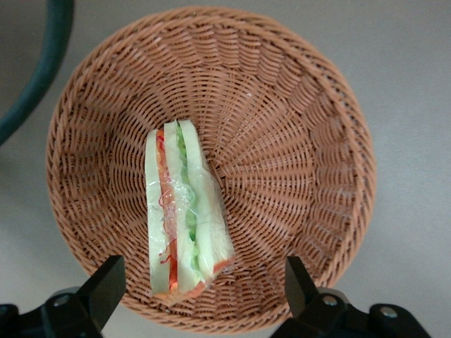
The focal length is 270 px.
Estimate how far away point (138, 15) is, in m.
0.27
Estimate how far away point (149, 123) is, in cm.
27.3
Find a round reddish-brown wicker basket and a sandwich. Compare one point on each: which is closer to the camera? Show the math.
Round reddish-brown wicker basket: at (282, 120), depth ≈ 25.7 cm
Sandwich: at (184, 212), depth ≈ 20.0 cm
Depths: 20.0 < 25.7
Closer to the camera: sandwich
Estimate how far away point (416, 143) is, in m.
0.26
